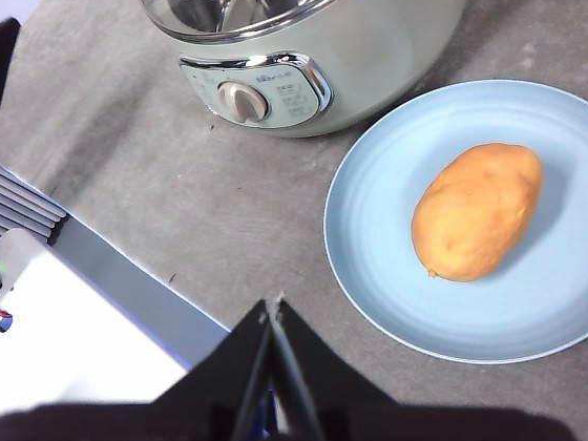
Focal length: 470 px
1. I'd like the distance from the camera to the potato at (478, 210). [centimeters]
27.3 cm
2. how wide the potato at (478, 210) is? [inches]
2.4 in
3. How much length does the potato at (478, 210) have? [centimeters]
9.4 cm
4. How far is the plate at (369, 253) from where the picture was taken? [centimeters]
34.8 cm
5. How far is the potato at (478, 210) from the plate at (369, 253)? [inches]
3.7 in
